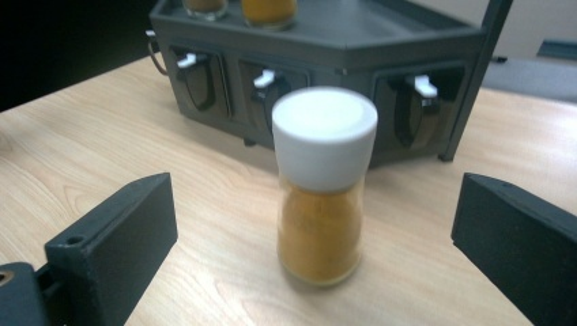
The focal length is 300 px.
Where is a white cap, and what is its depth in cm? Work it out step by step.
Location: (325, 117)
Edge pixels: (274, 139), (373, 139)
Size in the image = 373 - 274 = 99 px
Actual size ~ 5.3 cm
Depth = focal length * actual size / size in the image = 300 * 5.3 / 99 = 16.1 cm
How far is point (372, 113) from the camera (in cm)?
16.2
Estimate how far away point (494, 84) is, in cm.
186.7
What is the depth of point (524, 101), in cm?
43.6
